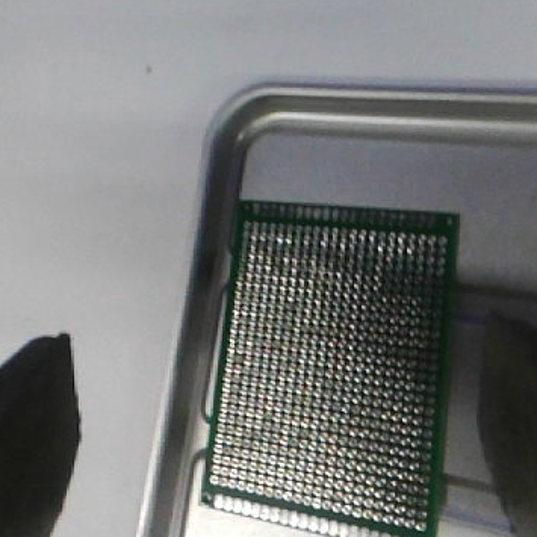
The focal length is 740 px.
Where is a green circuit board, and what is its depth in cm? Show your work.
Position in the image: (333, 363)
Opposite edges: (220, 359), (445, 386)
Size in pixels = sqrt((445 - 220)^2 + (386 - 359)^2) = 227 px
Actual size ≈ 5.7 cm
Distance = focal length * actual size / size in pixels = 740 * 5.7 / 227 = 18.6 cm
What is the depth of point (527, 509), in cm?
10.0
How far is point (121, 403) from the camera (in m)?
0.21
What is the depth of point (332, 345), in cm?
18.3
